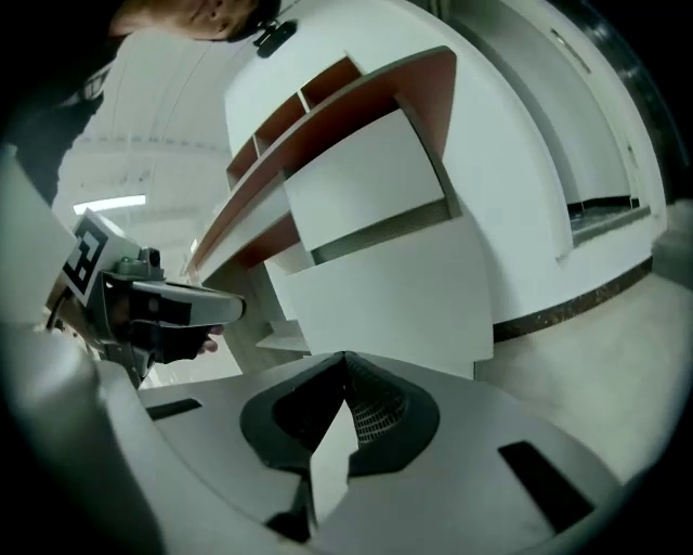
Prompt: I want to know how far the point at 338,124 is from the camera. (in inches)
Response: around 7.1 inches

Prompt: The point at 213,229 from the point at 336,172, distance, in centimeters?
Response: around 34.9 centimeters

